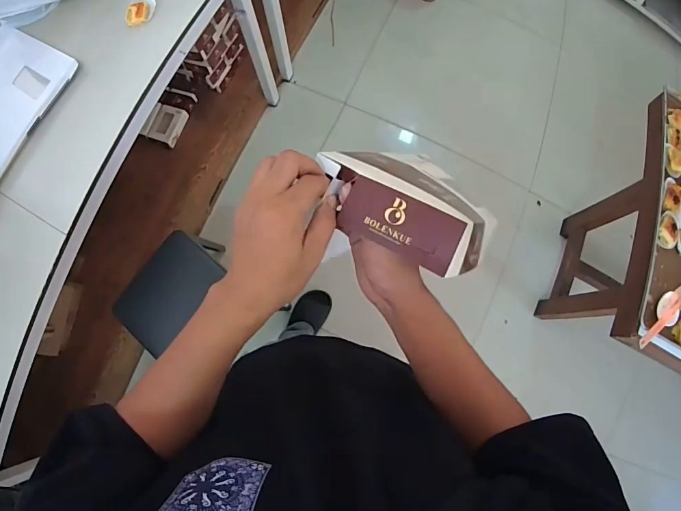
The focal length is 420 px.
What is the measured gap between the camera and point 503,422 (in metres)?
0.362

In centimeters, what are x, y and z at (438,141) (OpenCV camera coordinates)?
(39.7, -44.5, 160.1)

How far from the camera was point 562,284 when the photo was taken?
1401 millimetres

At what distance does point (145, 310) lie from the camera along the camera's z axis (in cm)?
101.6

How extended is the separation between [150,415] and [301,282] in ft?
0.566

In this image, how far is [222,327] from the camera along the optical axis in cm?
31.3

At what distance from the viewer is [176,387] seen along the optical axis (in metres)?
0.312

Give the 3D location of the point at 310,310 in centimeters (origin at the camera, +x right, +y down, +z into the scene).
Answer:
(-10.0, 18.7, 141.6)

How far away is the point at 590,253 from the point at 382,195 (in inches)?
54.12

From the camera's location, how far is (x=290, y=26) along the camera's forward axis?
161.1cm

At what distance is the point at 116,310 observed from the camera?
3.498 feet

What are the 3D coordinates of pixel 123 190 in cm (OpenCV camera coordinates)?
(-85.8, -25.8, 150.5)

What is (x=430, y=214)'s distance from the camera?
321mm

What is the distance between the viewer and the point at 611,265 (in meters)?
1.380

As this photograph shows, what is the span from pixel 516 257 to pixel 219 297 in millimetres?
1437
